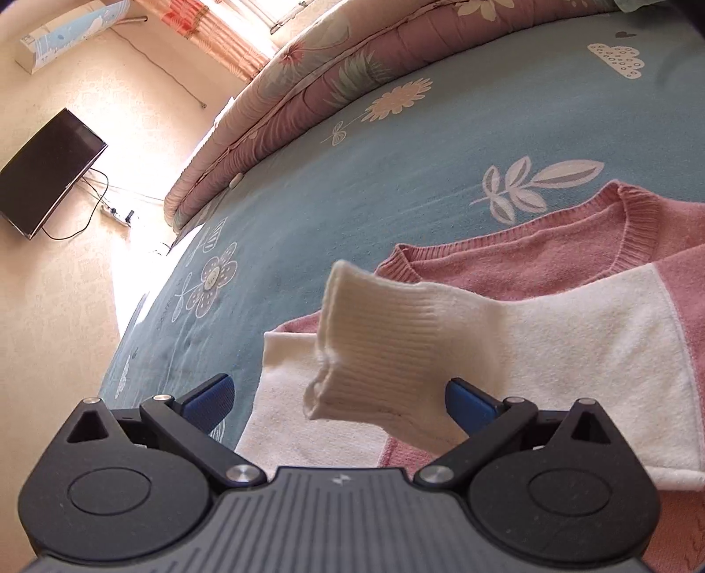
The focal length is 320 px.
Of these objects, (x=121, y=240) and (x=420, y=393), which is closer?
(x=420, y=393)

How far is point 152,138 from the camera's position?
173.9 cm

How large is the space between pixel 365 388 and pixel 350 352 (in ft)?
0.051

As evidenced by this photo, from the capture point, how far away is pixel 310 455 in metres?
0.228

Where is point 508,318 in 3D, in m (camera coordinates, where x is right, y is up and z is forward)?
(0.099, -0.009, 0.176)

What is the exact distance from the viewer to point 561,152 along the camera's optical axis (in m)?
0.218

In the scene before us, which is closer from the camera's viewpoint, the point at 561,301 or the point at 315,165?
the point at 561,301

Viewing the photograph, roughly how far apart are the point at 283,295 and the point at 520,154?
0.302m

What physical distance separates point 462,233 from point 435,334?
0.154 m

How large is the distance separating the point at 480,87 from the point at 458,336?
0.420 m

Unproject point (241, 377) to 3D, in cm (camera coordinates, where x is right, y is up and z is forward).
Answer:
(-11.2, -8.4, 35.1)

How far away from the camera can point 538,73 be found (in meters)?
0.291

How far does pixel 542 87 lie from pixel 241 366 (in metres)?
0.497

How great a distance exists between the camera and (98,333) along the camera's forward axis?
54.39 inches

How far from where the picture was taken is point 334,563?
36mm

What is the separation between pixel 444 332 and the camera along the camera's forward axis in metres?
0.134

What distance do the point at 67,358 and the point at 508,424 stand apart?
185.0cm

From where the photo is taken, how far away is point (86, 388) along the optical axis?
4.160 ft

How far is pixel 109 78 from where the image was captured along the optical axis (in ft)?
4.741

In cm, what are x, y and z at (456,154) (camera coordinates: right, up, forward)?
(12.6, 16.1, 31.5)

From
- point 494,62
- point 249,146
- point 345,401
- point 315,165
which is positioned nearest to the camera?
point 345,401

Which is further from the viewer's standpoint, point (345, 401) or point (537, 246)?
point (537, 246)

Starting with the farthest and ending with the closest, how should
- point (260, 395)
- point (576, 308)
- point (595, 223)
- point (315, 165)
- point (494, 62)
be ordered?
point (315, 165) > point (494, 62) > point (260, 395) > point (595, 223) > point (576, 308)
